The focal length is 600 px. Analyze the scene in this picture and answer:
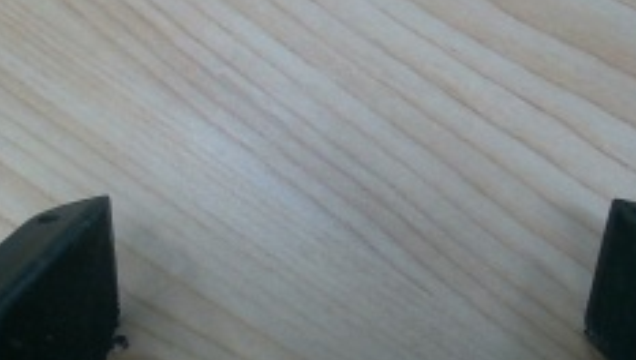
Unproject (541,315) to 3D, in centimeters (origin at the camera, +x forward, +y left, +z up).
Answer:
(10.4, -3.9, -2.4)

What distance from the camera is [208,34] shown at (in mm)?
134

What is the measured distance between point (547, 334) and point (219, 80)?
0.081 m

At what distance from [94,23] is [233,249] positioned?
6.6 centimetres

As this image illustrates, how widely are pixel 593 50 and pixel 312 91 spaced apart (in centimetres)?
6.3

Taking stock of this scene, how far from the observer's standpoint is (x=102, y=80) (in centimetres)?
12.7

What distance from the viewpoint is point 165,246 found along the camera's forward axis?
108 millimetres

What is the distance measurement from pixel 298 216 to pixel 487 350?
1.60 inches

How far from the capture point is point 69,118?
0.399 feet

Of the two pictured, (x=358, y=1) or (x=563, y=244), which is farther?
(x=358, y=1)

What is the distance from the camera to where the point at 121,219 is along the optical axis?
0.363 feet

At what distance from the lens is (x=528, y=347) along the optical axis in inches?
3.97

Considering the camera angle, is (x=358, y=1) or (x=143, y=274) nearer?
(x=143, y=274)

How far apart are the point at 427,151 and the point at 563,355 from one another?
45 mm

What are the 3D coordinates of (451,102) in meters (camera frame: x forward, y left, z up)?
(0.126, -0.028, 0.016)

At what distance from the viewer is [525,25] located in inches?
5.41

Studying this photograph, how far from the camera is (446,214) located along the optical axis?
113 millimetres

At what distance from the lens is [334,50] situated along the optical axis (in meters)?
0.132

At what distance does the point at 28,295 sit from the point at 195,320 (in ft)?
0.130

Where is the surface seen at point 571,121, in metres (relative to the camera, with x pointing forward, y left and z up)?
(0.125, -0.052, 0.012)

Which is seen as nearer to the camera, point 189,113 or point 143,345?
point 143,345
